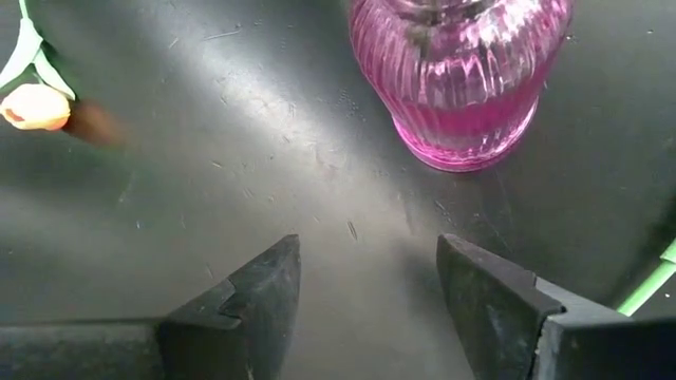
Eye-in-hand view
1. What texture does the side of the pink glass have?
Vertical ribs
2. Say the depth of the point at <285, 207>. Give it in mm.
roughly 203 mm
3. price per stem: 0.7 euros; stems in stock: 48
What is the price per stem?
0.7 euros
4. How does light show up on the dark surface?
As a pale, hazy reflection
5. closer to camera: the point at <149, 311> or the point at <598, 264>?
the point at <598, 264>
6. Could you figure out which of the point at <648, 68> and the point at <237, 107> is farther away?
the point at <237, 107>
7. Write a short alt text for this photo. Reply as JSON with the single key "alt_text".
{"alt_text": "A ribbed pink glass vase on a dark, scuffed surface, with an orange and yellow tulip to the left and black gripper jaws in front"}
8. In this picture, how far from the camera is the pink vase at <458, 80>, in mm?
roughly 89 mm
